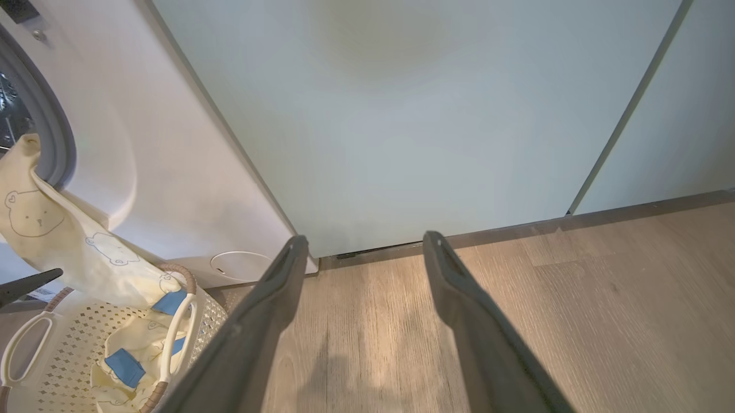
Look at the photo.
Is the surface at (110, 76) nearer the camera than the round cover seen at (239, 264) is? yes
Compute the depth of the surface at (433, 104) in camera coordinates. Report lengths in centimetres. 27.0 centimetres
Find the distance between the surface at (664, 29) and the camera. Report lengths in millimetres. 230 millimetres
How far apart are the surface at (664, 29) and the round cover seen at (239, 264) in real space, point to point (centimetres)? 60.4 centimetres
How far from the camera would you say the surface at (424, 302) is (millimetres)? 485 millimetres
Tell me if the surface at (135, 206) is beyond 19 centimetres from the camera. yes
